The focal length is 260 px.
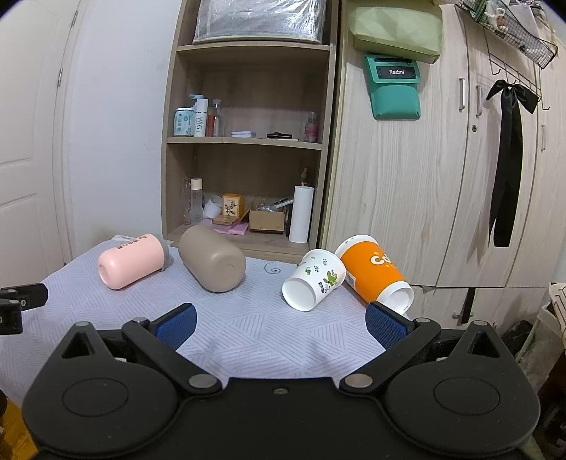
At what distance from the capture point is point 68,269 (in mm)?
359

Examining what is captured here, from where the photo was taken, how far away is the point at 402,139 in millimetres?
594

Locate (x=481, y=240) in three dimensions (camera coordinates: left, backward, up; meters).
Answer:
(-0.637, -0.665, 0.013)

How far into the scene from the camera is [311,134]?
0.890m

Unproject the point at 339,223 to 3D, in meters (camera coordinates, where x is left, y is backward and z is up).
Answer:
(-0.154, -0.688, 0.056)

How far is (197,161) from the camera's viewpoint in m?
0.962

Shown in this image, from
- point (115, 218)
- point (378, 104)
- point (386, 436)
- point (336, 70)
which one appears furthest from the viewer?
point (115, 218)

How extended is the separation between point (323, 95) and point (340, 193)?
0.333 metres

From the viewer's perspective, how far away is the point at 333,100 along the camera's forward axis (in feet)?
2.156

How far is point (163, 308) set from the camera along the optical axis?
0.318m

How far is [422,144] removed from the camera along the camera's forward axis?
0.591 metres

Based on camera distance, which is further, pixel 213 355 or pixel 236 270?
pixel 236 270

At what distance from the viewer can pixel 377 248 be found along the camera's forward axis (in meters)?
0.408

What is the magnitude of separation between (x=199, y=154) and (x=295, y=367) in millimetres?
919

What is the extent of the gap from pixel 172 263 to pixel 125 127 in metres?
0.971

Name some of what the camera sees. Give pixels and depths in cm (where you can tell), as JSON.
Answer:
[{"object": "black ribbon", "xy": [508, 166]}, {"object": "wardrobe", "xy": [442, 177], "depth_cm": 61.5}, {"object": "teal pouch", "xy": [394, 88], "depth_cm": 52.0}]

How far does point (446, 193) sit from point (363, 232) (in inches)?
10.76

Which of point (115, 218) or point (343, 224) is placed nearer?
point (343, 224)
